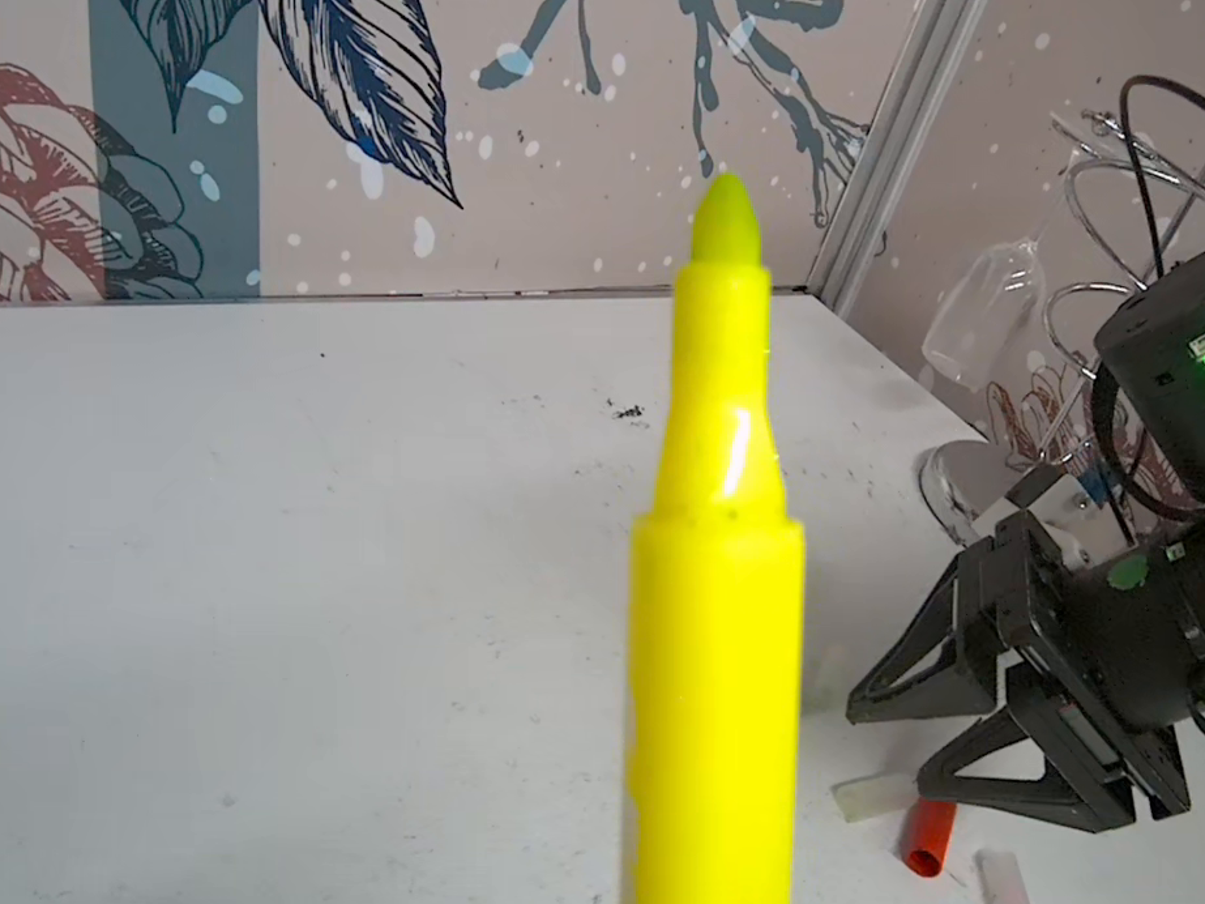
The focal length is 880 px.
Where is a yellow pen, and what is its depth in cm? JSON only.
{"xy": [717, 578], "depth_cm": 6.5}
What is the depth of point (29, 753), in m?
0.298
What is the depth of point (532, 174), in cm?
67.1
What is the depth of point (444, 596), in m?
0.415
